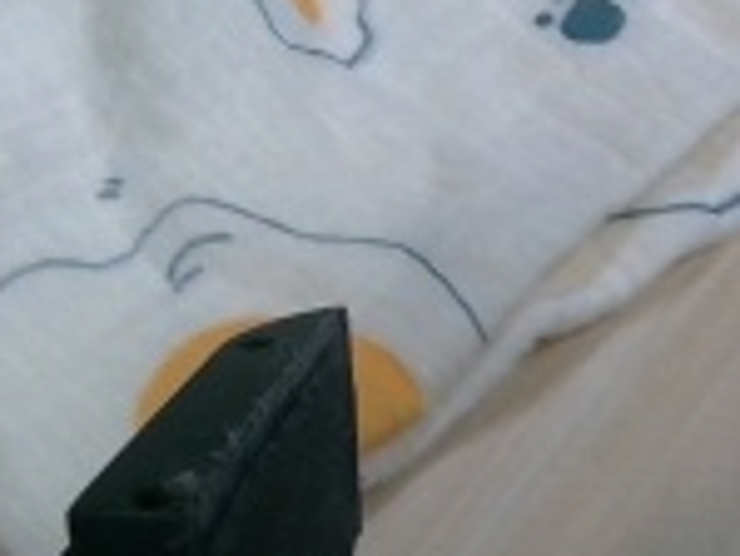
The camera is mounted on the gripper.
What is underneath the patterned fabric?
A light wooden-looking surface
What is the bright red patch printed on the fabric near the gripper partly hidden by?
The patch near the gripper is yellow-orange, not red, and the black gripper finger partly hides it.
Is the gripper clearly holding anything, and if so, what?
No, nothing clearly held
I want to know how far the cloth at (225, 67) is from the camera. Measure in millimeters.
177 mm
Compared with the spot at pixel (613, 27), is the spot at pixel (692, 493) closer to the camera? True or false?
true
